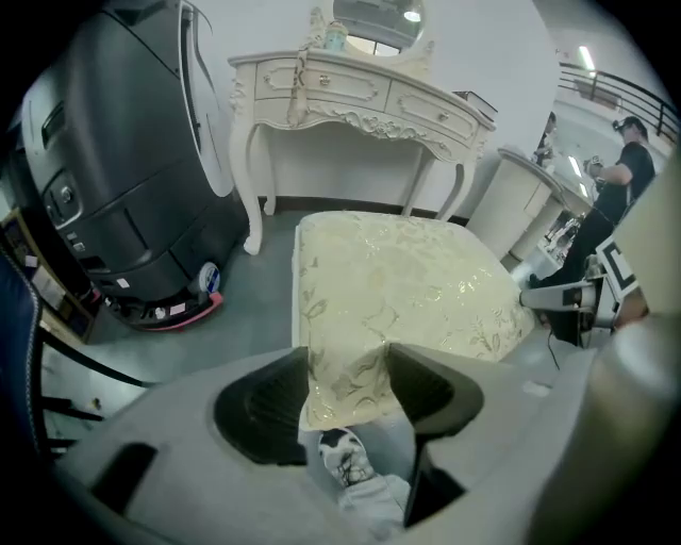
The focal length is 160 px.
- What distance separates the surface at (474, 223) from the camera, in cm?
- Looks like 105.8 cm.
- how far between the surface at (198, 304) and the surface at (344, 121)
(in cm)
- The distance is about 81.6 cm.
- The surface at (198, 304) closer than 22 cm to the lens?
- No.
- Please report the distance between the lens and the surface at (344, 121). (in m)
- Approximately 0.441 m.
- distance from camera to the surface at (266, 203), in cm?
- Approximately 98.4 cm.
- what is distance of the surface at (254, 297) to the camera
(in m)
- That's 0.589 m.
